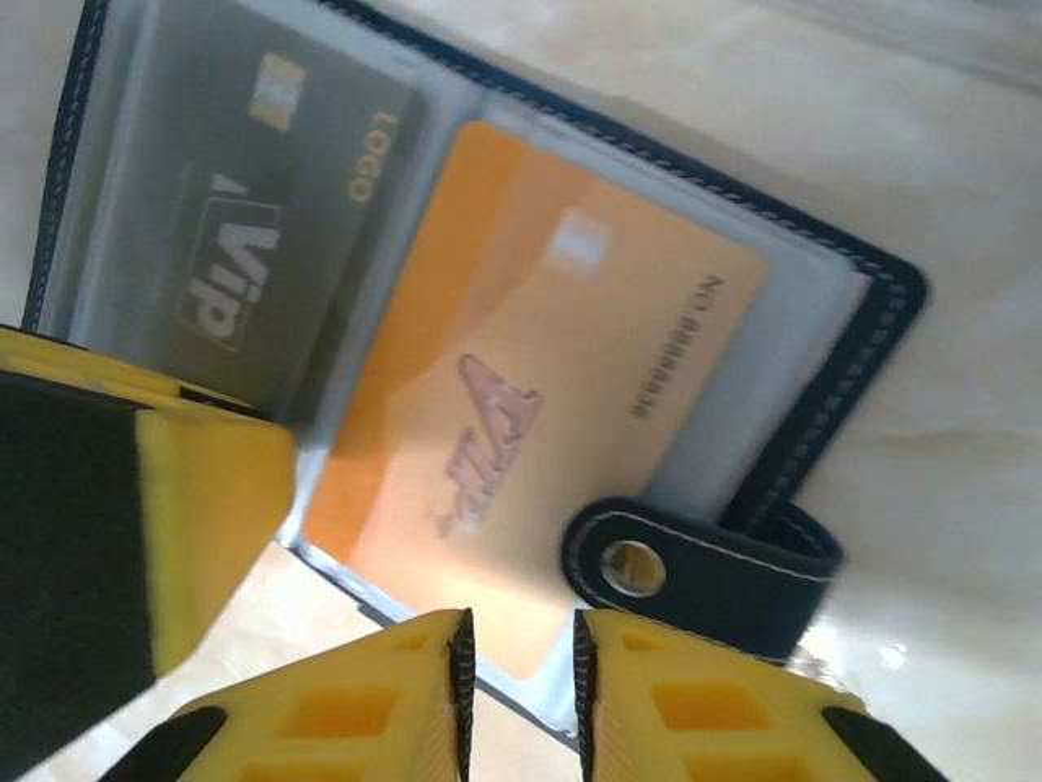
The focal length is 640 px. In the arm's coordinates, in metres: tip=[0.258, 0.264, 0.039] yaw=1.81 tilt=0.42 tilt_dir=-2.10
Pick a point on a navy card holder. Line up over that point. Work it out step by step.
Navy card holder: pixel (893, 297)
Going straight down, the gripper lands at: (563, 576)
Gap right in the picture ~ 0.050 m
Gap up in the picture ~ 0.050 m
Picture right, in the arm's axes = (cos(yaw), sin(yaw)) = (cos(1.81), sin(1.81)) = (-0.237, 0.972)
Picture up, in the arm's axes = (-sin(yaw), cos(yaw)) = (-0.972, -0.237)
Move = gap right * picture right + gap up * picture up = 0.050 * (-0.237, 0.972) + 0.050 * (-0.972, -0.237) = (-0.060, 0.037) m
Target = tip + move = (0.258, 0.264) + (-0.060, 0.037) = (0.198, 0.301) m
Length of the move = sqrt((-0.060)**2 + 0.037**2) = 0.070 m
Lined up already (within 0.02 m)? 0.070 >= 0.02, so no
